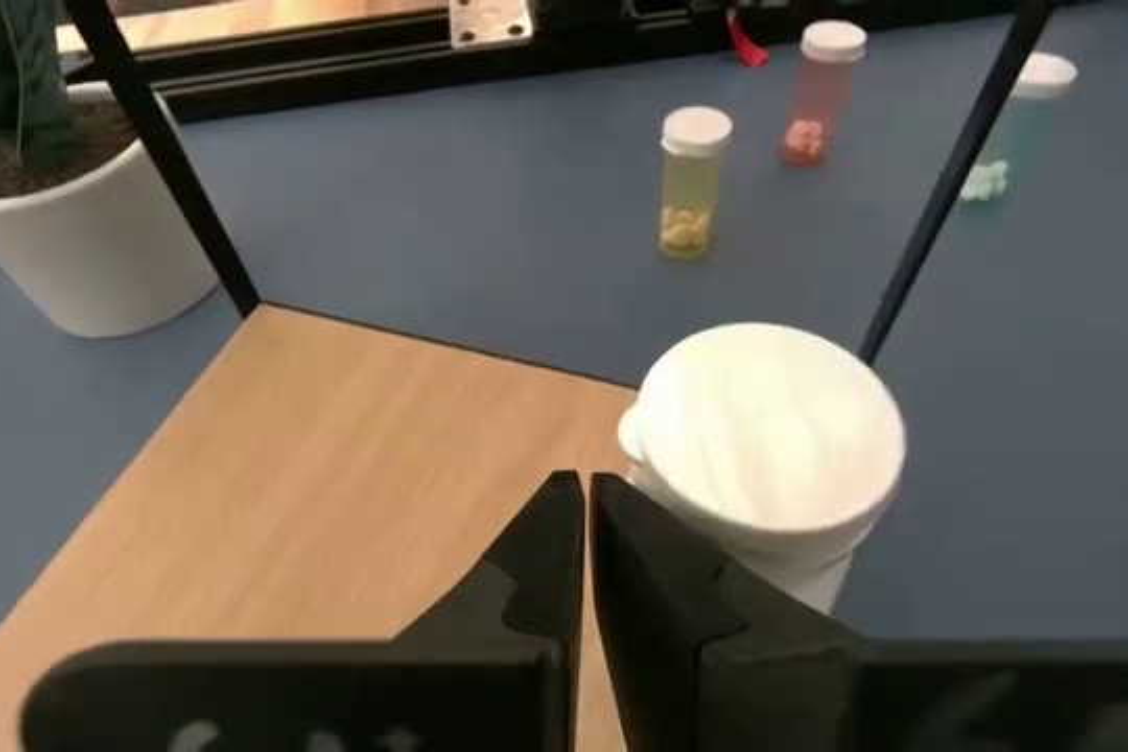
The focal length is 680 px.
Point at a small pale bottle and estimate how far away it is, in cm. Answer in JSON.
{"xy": [696, 126], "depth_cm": 26.8}
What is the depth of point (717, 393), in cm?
10.3
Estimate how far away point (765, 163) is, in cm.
34.7
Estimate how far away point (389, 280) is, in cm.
31.7
